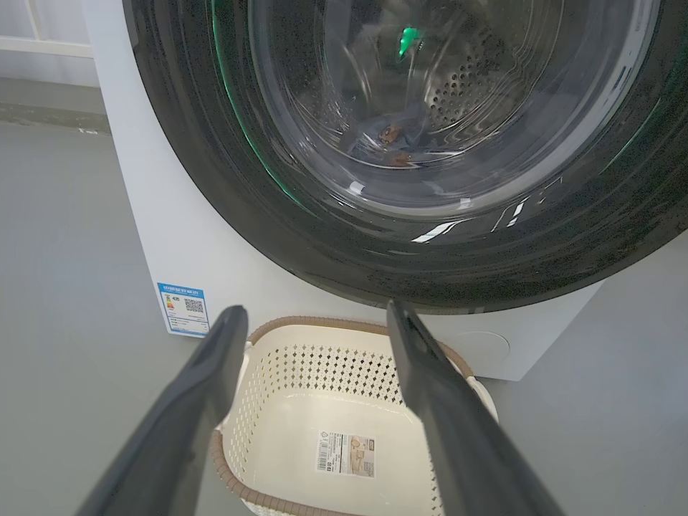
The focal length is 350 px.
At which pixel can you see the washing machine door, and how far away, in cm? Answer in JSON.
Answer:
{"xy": [371, 264], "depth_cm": 38.8}

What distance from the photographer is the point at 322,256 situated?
0.387 m

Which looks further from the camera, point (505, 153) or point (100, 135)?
point (100, 135)

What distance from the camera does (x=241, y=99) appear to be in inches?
12.26

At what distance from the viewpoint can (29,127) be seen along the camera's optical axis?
0.949 metres

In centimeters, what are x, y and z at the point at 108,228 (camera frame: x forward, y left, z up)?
(71.2, 50.0, 6.1)

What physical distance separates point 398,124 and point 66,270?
65.5 cm

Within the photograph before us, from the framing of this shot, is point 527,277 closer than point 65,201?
Yes

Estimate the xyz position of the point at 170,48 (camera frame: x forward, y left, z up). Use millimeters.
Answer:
(264, 138, 167)

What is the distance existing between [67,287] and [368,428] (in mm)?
575

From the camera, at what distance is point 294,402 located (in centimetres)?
50.8

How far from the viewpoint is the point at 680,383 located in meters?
0.662

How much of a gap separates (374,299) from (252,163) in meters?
0.203

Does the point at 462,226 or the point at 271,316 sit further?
the point at 271,316

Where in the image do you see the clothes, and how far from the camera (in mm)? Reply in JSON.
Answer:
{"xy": [389, 137], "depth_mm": 370}

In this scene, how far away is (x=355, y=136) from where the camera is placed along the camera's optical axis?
0.368 meters

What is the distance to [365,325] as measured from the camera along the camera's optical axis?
1.547ft

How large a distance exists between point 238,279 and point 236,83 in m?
0.249

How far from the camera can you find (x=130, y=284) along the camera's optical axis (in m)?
0.630
